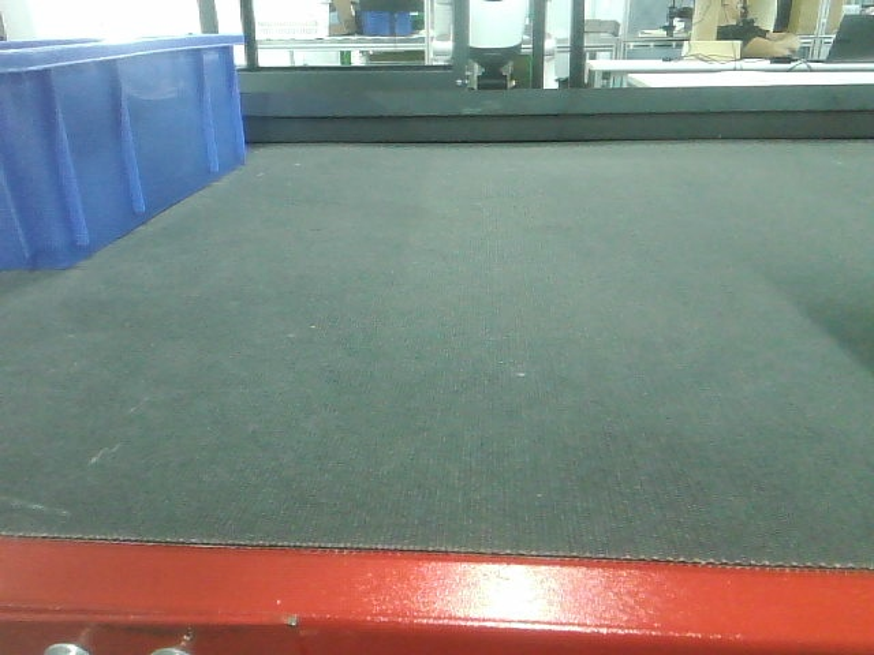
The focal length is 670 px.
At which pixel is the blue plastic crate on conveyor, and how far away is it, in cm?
(100, 137), 60.1 cm
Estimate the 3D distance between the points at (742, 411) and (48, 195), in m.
0.525
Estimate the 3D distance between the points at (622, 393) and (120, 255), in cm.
47.4
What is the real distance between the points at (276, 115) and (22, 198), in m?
0.613
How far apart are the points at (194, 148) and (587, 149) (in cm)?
58.8
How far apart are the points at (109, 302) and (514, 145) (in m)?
0.722
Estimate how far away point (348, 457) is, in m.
0.323
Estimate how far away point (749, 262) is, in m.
0.567
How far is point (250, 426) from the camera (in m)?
0.349
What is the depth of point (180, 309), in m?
0.499
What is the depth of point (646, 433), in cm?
33.4
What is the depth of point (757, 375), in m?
0.384
